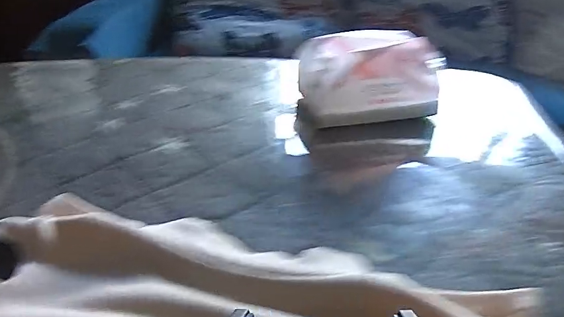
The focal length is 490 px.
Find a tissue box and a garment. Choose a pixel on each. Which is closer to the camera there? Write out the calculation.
Tissue box: at (357, 77), depth ~ 39.7 cm
Garment: at (114, 286), depth ~ 20.8 cm
Depths: 20.8 < 39.7
Answer: garment
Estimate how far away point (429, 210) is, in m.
0.313
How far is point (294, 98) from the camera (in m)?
0.456
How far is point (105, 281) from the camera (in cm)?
21.4
